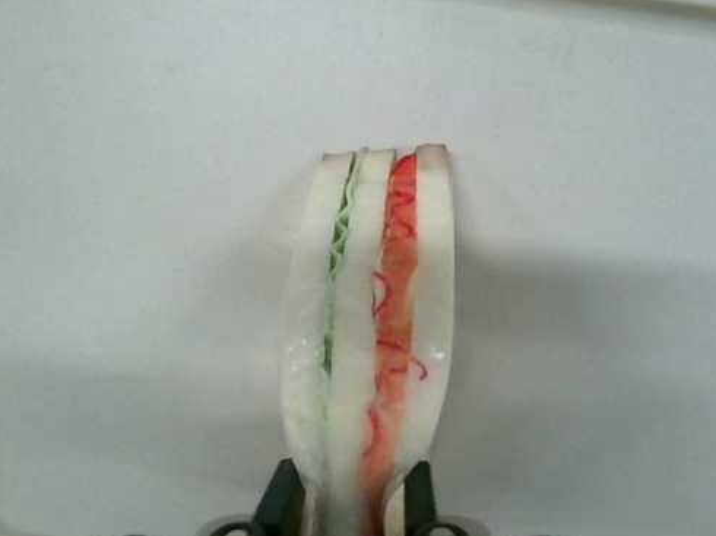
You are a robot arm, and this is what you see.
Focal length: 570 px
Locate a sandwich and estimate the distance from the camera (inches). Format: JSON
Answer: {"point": [373, 329], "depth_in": 6}
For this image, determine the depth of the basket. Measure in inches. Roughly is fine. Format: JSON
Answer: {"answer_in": null}
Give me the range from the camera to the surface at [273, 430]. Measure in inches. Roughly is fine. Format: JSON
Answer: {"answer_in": 9}
